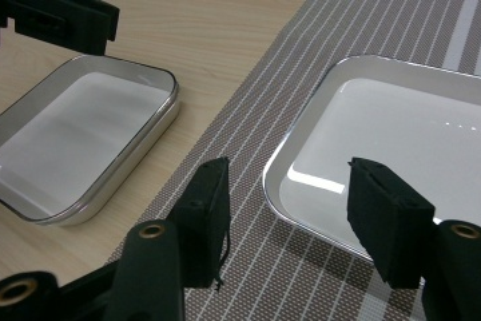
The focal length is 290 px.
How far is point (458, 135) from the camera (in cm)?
19.7
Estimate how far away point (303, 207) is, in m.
0.187
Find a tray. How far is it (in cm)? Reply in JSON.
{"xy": [67, 143], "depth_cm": 25.2}
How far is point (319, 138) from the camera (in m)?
0.215
